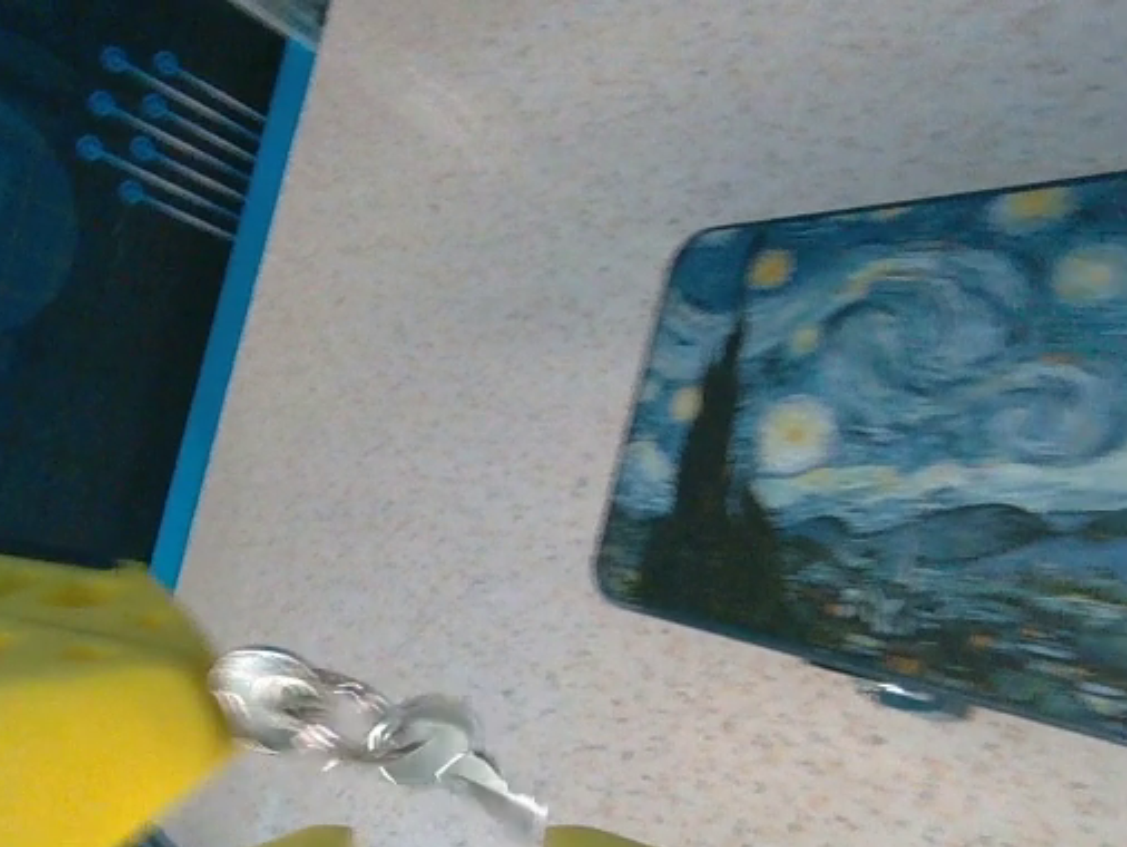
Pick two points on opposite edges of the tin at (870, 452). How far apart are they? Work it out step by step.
Physical size ≈ 13.1 cm
Endpoints: (870, 208), (870, 678)
Size in pixels = 678 - 208 = 470 px
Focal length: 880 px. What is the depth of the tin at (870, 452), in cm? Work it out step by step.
Depth = focal length · physical size / size in pixels = 880 · 13.1 / 470 = 24.5 cm
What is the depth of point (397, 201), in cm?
57.2
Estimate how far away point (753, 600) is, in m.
0.249
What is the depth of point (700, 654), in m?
0.342
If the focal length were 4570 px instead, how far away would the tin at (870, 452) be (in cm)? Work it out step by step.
Depth = focal length · physical size / size in pixels = 4570 · 13.1 / 470 = 127.4 cm
